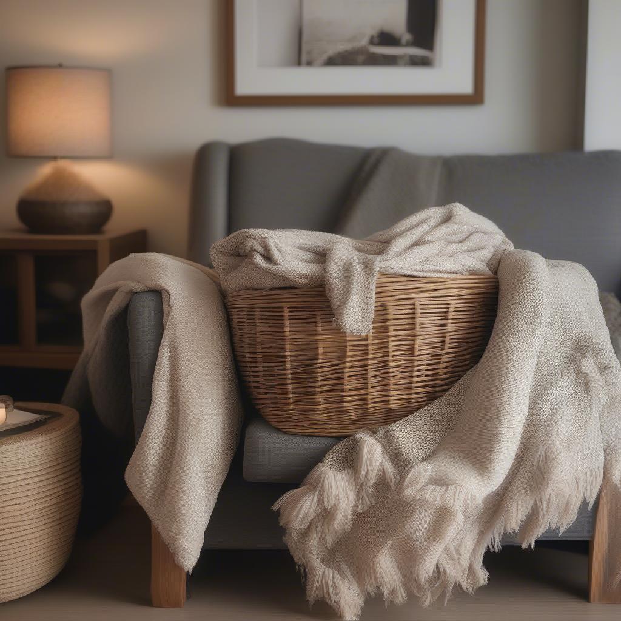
From where the camera stands, is the sofa cushion located at (x=281, y=453) or the table lamp located at (x=57, y=136) closer? the sofa cushion
I want to know how far the folded linen fabric located at (x=360, y=258) is from the camera. Answer in cm. Round it. Say it as you would aloud. two hundred nineteen centimetres
dist the table lamp located at (x=57, y=136) to the sofa cushion located at (x=281, y=453)? Answer in cm. Round it. Say it as you would aloud. one hundred thirty-four centimetres
Tell me which of the spot at pixel (x=77, y=227) and the wicker basket located at (x=358, y=365) is more distant from the lens. the spot at pixel (x=77, y=227)
Depth to the beige throw blanket located at (x=179, y=392), please. Answer in cm. Round it. Say it as you would aloud. two hundred twenty-six centimetres
